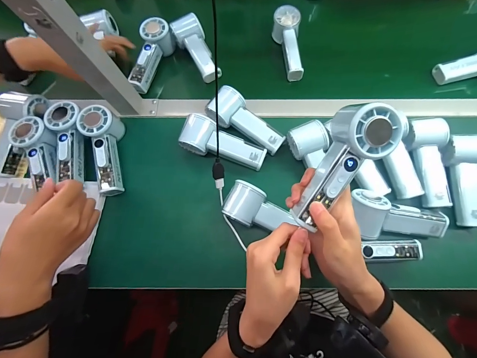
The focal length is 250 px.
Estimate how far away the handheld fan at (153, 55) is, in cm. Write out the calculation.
Opposite edges: (161, 18), (144, 94)
True size ≈ 15.9 cm
Size in the image = √((161 − 144)² + (94 − 18)²) = 78 px
Depth = focal length × true size ÷ size in the image = 250 × 15.9 ÷ 78 = 51.0 cm
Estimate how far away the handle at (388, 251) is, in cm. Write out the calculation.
Opposite edges: (362, 252), (422, 249)
True size ≈ 8.8 cm
Size in the image = √((422 − 362)² + (252 − 249)²) = 60 px
Depth = focal length × true size ÷ size in the image = 250 × 8.8 ÷ 60 = 36.7 cm
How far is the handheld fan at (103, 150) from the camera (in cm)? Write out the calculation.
Opposite edges: (92, 104), (123, 192)
True size ≈ 16.4 cm
Size in the image = √((123 − 92)² + (192 − 104)²) = 93 px
Depth = focal length × true size ÷ size in the image = 250 × 16.4 ÷ 93 = 44.1 cm
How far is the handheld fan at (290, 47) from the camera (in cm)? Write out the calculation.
Opposite edges: (285, 5), (289, 81)
True size ≈ 16.0 cm
Size in the image = √((289 − 285)² + (81 − 5)²) = 76 px
Depth = focal length × true size ÷ size in the image = 250 × 16.0 ÷ 76 = 52.6 cm
